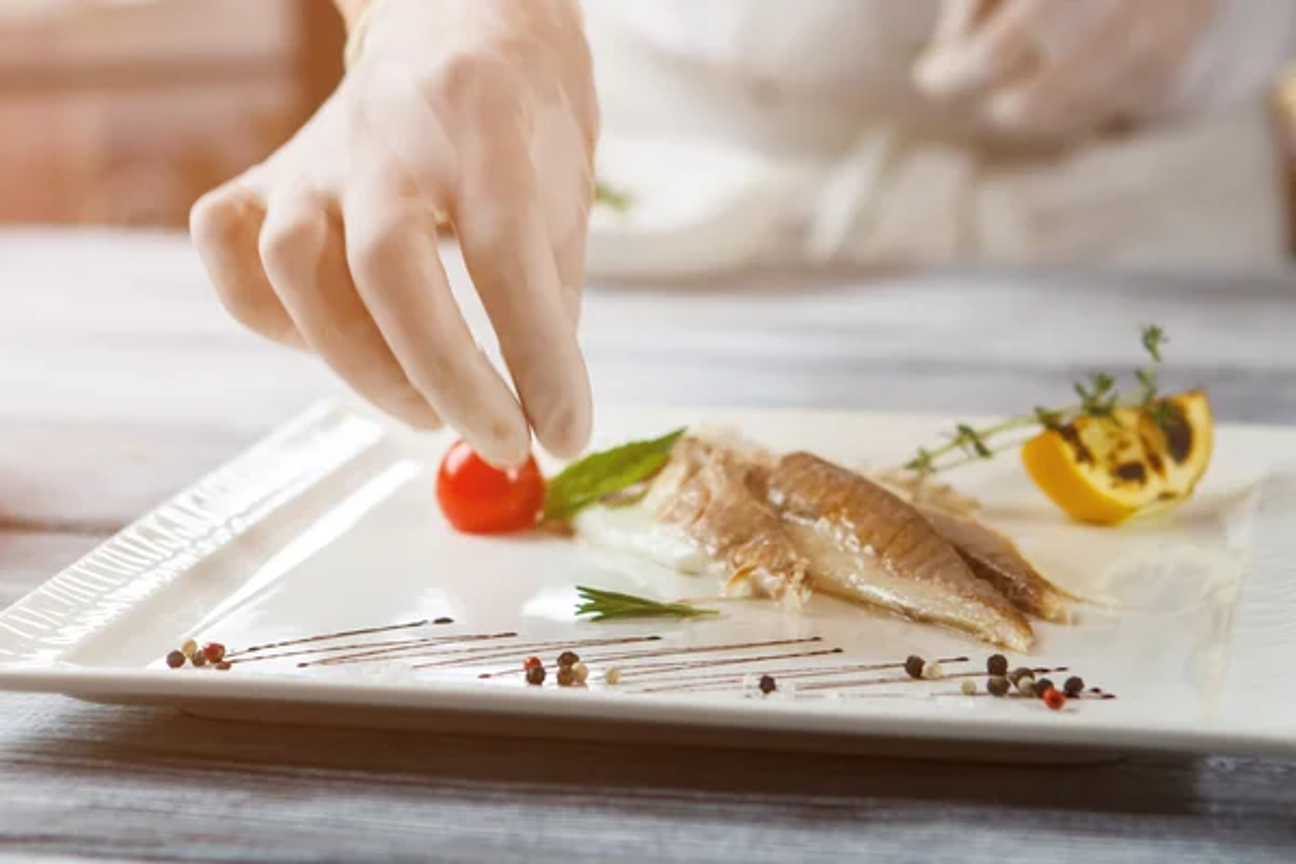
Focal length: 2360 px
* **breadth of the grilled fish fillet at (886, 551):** 2.6 centimetres
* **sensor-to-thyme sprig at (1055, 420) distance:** 62.8 centimetres
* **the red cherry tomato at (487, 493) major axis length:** 2.8 centimetres
